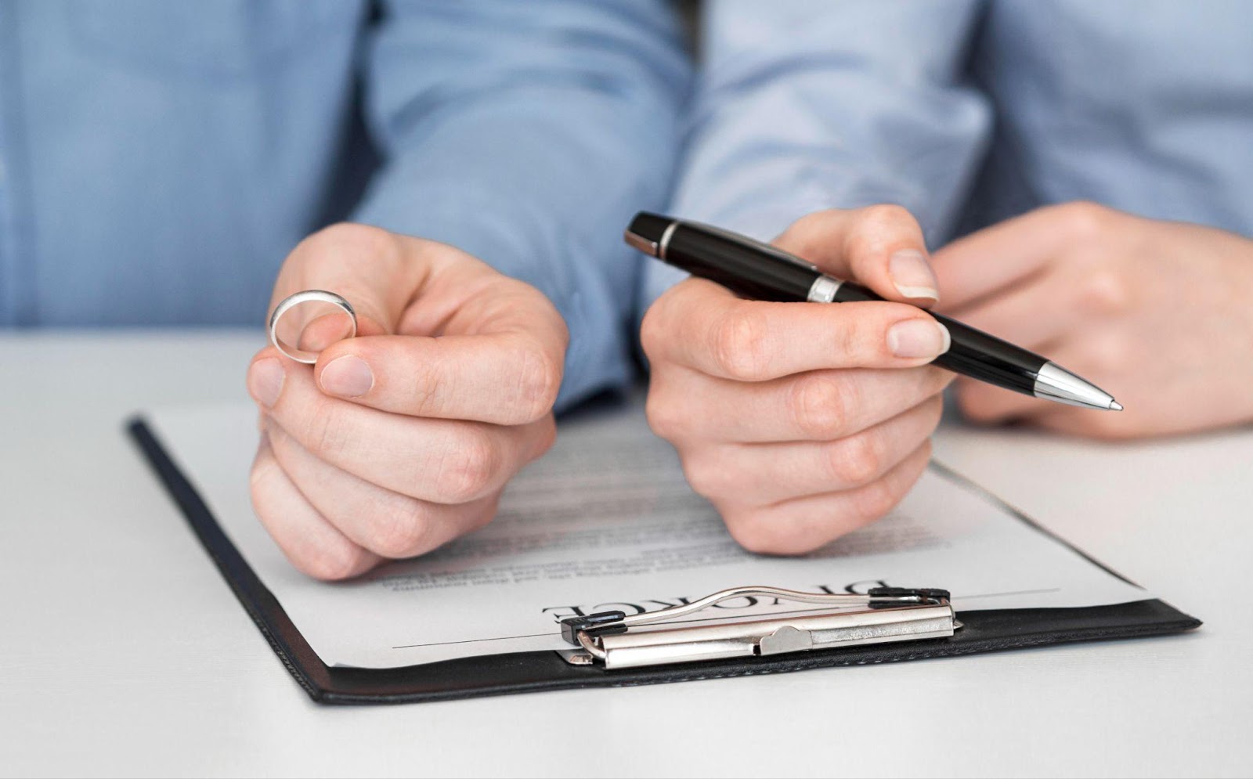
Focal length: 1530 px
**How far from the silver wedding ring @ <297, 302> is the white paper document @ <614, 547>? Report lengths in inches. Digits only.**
4.4

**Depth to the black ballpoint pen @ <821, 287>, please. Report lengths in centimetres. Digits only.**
42.2

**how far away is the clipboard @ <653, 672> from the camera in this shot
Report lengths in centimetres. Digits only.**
35.6

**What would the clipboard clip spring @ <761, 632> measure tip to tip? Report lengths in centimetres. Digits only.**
9.1

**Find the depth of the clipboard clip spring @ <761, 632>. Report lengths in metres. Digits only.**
0.362

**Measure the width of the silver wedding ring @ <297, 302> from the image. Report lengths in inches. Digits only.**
0.8

